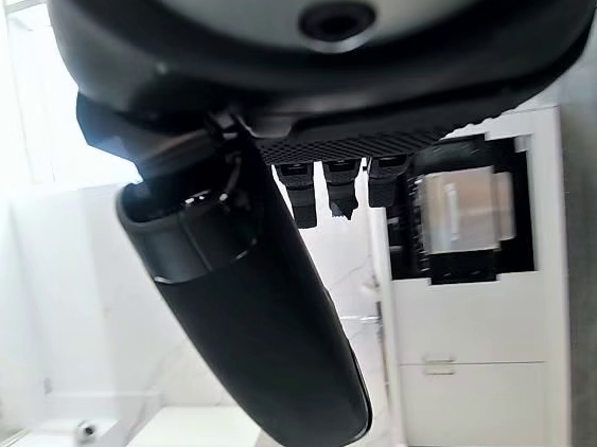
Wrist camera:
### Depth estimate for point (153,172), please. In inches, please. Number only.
2.4

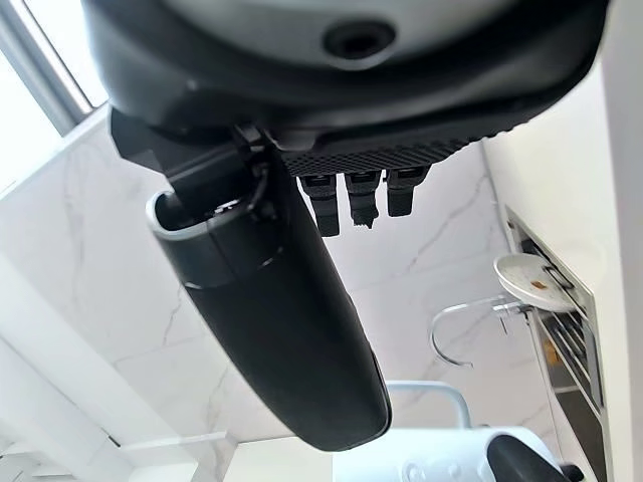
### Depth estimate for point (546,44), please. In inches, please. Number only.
1.7

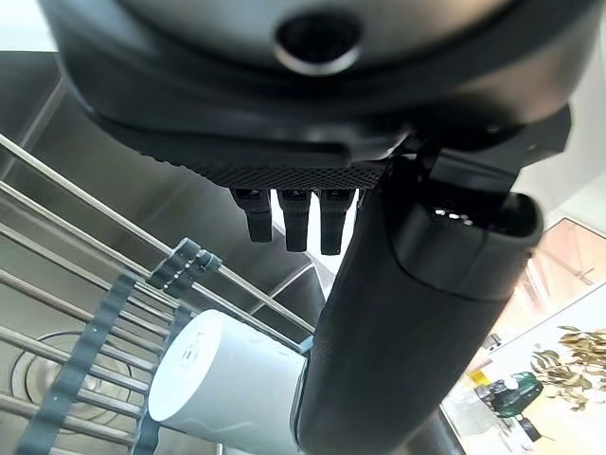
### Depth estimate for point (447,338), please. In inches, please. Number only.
2.6

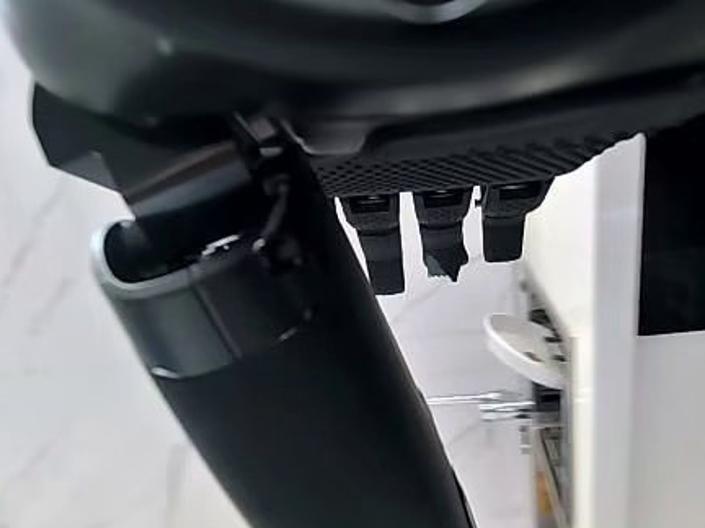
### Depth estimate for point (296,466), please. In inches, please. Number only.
3.1

